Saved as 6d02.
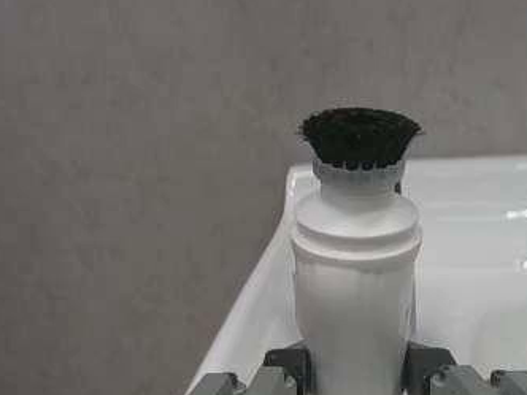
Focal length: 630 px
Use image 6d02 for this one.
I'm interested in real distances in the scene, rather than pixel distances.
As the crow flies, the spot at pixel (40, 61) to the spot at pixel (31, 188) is 11.8 centimetres.
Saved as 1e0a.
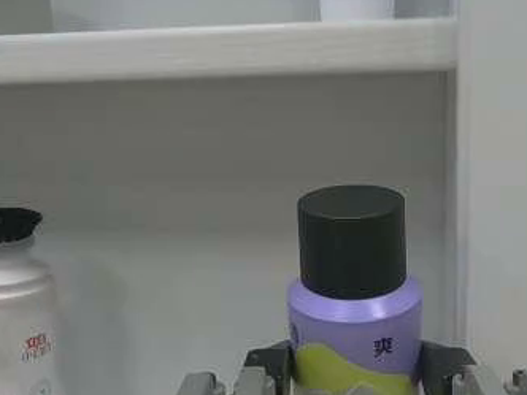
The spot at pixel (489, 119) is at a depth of 18.0 centimetres.
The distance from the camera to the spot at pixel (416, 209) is 31.1 centimetres.
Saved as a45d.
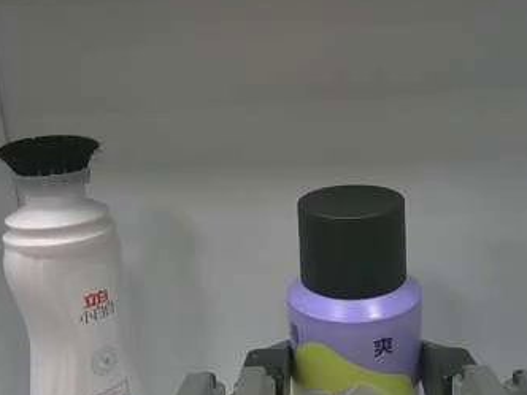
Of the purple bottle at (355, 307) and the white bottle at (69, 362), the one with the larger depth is the white bottle.
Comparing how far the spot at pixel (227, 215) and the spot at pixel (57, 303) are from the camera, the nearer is the spot at pixel (57, 303).
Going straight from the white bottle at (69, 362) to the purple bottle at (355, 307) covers 11.9 centimetres.
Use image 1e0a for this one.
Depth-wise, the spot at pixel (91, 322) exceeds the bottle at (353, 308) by 18.3 centimetres.
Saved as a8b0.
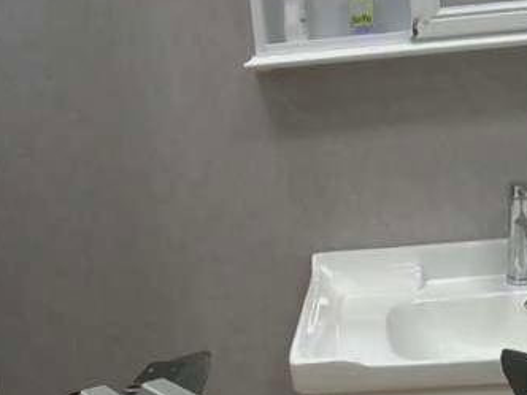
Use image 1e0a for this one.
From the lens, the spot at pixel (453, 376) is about 16.4 centimetres away.
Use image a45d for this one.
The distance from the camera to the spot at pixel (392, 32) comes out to 24.3 centimetres.
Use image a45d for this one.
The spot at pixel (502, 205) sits 24.7 centimetres from the camera.
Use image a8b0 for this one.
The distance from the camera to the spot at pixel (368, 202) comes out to 88.4 centimetres.
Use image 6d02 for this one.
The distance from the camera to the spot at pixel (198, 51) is 53.1 centimetres.
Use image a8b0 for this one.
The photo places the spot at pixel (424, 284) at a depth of 85.2 centimetres.
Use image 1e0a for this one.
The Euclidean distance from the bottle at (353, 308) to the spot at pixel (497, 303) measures 4.9 centimetres.
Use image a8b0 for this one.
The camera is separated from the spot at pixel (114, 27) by 88.9 centimetres.
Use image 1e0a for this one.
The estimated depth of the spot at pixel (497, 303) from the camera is 18.7 centimetres.
